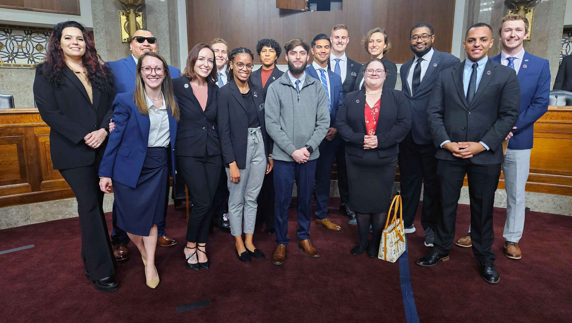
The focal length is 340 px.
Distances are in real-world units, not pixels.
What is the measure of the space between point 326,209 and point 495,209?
2.08 m

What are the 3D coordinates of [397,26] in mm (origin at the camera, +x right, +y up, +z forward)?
(2020, 2438, 6203)

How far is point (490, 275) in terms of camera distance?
93.1 inches

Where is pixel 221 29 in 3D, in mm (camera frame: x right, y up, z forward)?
(-1179, 2403, 6223)

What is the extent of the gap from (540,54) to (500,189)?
281 centimetres

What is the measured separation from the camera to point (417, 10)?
6074 mm

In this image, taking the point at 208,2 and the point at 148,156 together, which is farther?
the point at 208,2

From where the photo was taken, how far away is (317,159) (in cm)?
309

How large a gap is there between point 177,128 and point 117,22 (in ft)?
13.6

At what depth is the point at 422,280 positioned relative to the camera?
2391mm

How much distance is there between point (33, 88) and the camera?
200cm

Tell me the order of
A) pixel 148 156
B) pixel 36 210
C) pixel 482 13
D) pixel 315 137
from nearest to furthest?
pixel 148 156
pixel 315 137
pixel 36 210
pixel 482 13

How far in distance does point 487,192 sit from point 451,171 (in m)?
0.27

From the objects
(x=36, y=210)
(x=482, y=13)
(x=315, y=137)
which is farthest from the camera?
(x=482, y=13)

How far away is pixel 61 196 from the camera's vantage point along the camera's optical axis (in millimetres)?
3703

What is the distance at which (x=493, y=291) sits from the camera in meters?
2.25

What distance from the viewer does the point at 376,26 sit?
629cm

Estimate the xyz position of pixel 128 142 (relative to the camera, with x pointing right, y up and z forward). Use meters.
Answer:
(-0.97, 0.11, 2.10)

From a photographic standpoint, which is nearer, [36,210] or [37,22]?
[36,210]

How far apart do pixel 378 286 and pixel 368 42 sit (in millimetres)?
2205

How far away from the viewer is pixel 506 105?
2236mm

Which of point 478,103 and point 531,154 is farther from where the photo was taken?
point 531,154

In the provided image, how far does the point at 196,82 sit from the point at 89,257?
1.36 meters
